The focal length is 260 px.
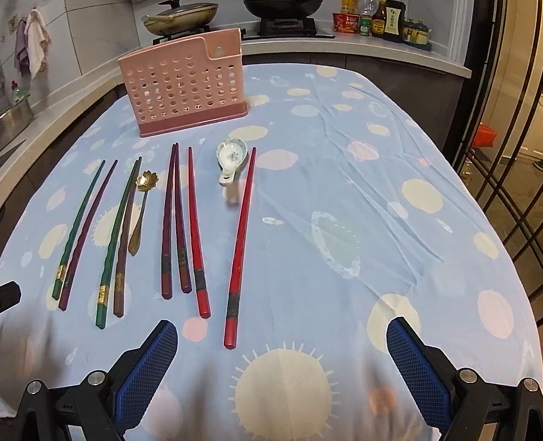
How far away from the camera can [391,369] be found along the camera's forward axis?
0.136m

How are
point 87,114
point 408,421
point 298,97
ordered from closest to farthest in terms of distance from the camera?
1. point 408,421
2. point 298,97
3. point 87,114

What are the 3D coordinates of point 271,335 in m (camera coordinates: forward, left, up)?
(0.160, 0.000, -0.076)

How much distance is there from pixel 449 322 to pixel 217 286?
0.183 m

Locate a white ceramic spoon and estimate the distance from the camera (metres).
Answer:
(231,157), 0.302 metres

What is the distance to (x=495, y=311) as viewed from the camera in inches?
5.96

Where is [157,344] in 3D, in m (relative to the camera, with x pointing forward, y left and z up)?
(0.088, 0.047, -0.048)

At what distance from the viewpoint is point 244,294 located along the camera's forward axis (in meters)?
0.184

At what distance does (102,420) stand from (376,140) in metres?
0.380

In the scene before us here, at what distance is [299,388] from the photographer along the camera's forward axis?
134 mm

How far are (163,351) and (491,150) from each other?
165.1 cm

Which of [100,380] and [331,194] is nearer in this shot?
[100,380]

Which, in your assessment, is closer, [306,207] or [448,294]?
[448,294]

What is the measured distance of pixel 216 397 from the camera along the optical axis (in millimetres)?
132

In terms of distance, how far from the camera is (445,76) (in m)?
0.714

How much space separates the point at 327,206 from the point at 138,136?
33.9 centimetres

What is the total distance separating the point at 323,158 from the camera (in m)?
0.295

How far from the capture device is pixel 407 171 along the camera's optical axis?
0.919 ft
